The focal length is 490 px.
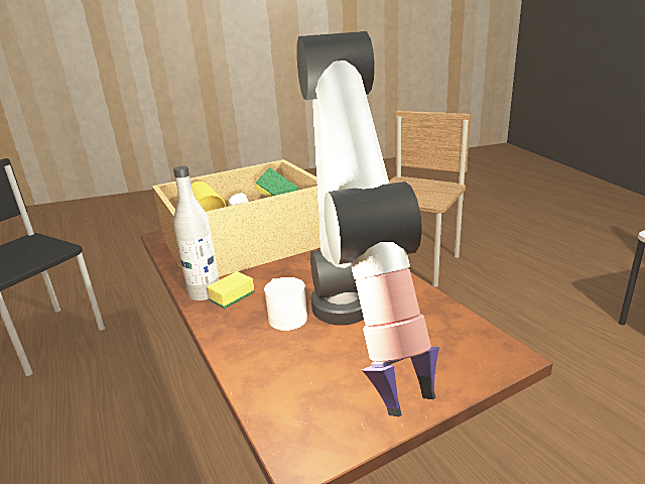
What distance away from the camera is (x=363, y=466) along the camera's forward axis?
0.690 m

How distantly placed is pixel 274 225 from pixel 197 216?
0.241 m

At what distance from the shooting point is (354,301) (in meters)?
1.000

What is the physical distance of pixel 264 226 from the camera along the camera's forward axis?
1215mm

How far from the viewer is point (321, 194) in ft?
2.934

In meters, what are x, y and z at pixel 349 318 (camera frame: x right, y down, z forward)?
(0.054, 0.153, 0.979)

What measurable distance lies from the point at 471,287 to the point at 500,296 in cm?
16.0

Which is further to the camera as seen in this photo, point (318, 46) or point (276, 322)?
point (276, 322)

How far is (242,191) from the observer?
4.800 feet

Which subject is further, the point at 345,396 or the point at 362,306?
the point at 345,396

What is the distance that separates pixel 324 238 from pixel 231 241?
333 millimetres

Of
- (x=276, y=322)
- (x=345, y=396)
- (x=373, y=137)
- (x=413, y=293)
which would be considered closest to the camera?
(x=413, y=293)

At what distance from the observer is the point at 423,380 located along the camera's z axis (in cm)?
66.3

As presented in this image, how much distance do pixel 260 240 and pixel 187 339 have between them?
1.317 m

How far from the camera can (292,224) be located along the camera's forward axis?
125.2 cm

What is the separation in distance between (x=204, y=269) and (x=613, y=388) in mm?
1690

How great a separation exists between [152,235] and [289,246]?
1.535ft

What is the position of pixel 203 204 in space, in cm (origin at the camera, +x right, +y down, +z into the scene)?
(-33.1, -10.5, 134.5)

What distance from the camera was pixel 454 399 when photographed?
78.5 centimetres

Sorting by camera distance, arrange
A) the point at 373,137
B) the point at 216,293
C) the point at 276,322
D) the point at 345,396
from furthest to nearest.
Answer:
the point at 216,293, the point at 276,322, the point at 345,396, the point at 373,137

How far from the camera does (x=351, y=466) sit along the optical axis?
68.3cm

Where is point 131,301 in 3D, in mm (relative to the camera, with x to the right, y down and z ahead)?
(-1059, 333, 2694)

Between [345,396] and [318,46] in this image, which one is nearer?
[318,46]
